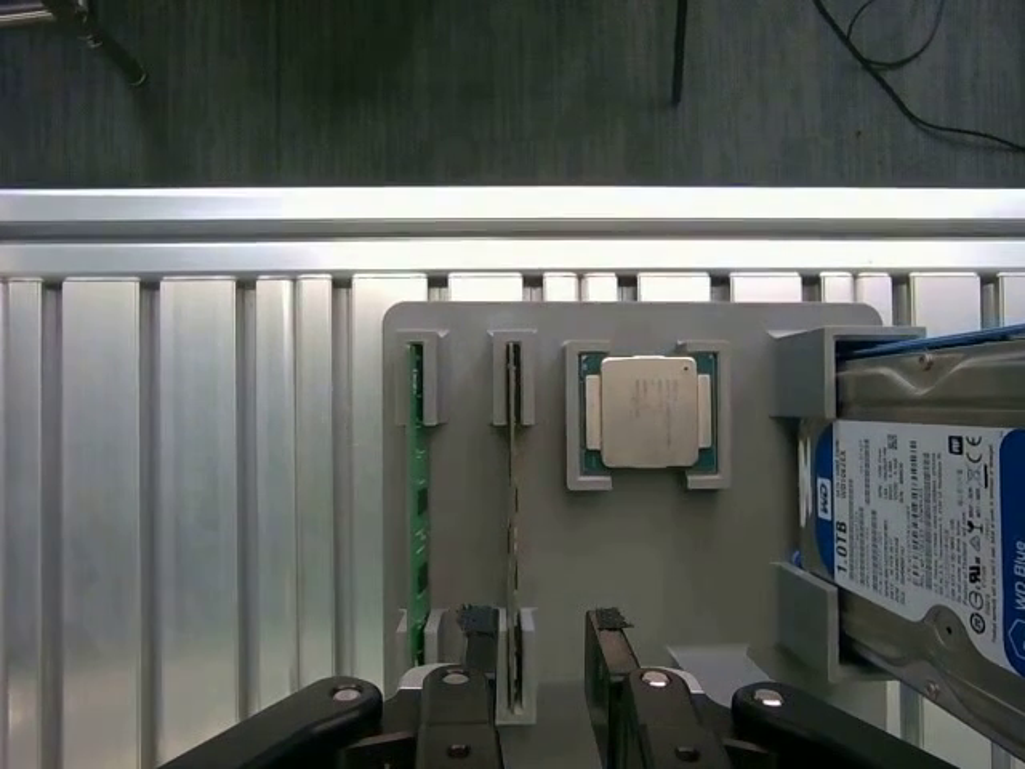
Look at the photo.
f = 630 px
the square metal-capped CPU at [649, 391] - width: 0.038 m.
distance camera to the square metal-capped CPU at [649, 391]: 0.244 m.
